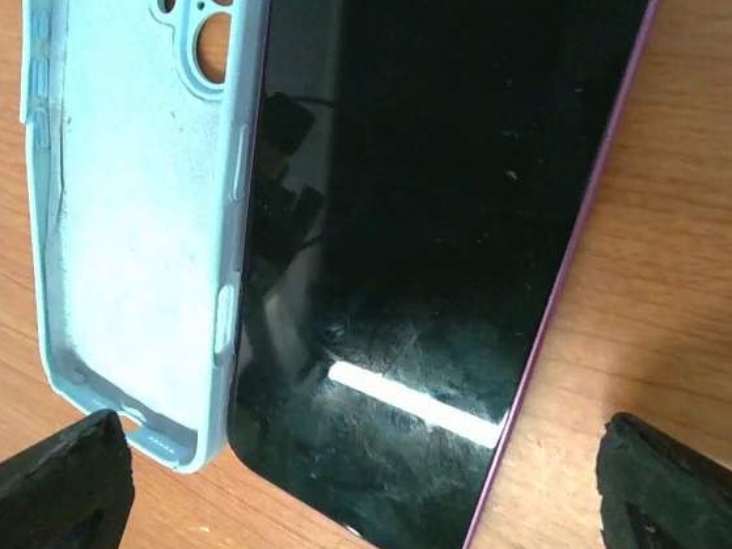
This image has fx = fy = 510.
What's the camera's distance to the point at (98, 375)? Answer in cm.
Approx. 17.1 centimeters.
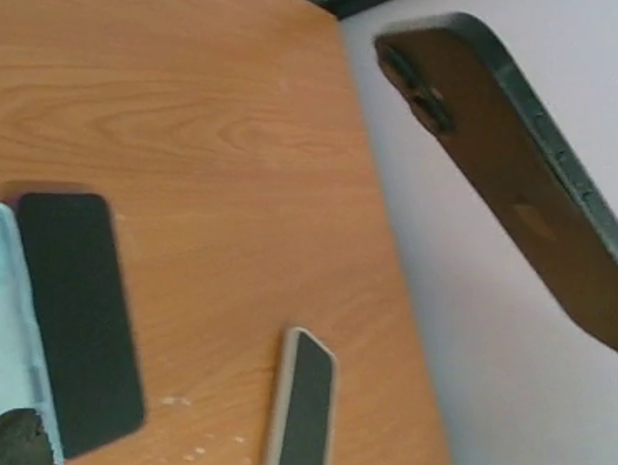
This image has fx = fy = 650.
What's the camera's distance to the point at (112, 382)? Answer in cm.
Approx. 38.9 centimeters.
